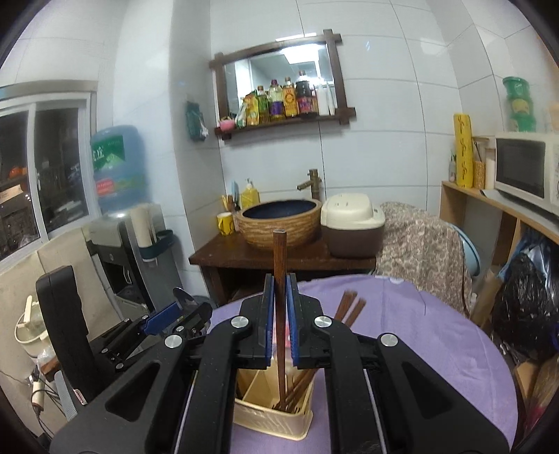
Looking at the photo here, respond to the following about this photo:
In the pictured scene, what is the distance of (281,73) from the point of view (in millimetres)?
961

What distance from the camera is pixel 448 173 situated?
90.0 cm

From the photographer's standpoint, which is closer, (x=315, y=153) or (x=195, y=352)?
(x=195, y=352)

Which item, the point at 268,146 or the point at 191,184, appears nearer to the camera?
the point at 191,184

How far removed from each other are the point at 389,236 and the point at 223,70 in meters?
1.25

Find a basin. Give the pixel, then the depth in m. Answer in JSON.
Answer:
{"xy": [283, 223], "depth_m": 0.785}

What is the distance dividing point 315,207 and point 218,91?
2.887 feet

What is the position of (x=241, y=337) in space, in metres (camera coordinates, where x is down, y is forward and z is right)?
(0.039, 0.068, -0.014)

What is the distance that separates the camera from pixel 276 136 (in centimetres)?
109.1

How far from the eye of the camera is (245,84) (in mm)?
1030

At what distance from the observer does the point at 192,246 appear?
960 millimetres

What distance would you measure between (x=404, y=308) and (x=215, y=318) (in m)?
0.47

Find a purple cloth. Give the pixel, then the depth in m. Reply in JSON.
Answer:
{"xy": [419, 331], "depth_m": 0.344}

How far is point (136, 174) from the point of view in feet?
2.65

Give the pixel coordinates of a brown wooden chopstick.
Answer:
[280, 265]

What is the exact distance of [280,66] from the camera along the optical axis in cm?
94.5

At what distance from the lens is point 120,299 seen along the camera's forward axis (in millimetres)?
858

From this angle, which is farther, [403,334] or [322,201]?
[322,201]

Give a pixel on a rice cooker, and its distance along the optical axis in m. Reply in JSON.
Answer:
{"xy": [353, 226], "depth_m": 0.652}

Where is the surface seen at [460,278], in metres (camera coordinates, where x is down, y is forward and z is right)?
(0.213, 0.616, 0.727)

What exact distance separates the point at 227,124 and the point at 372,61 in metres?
0.87
